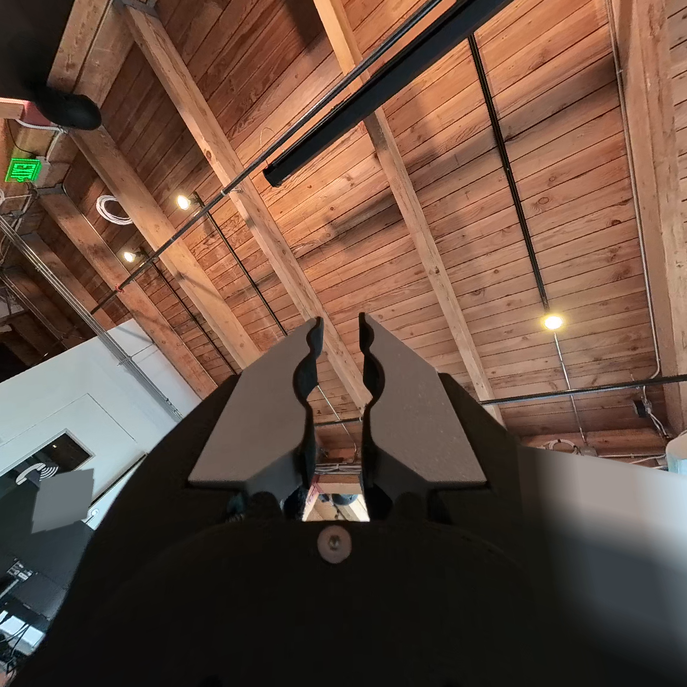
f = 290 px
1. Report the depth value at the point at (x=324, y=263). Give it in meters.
2.74
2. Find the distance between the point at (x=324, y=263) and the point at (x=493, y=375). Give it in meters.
1.92
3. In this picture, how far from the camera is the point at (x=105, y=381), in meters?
3.87
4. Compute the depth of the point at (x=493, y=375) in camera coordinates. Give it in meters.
2.72
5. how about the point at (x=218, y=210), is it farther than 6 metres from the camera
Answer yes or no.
no
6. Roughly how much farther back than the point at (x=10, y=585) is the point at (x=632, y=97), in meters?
0.35
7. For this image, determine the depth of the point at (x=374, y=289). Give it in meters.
2.69
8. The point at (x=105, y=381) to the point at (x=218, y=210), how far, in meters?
2.87
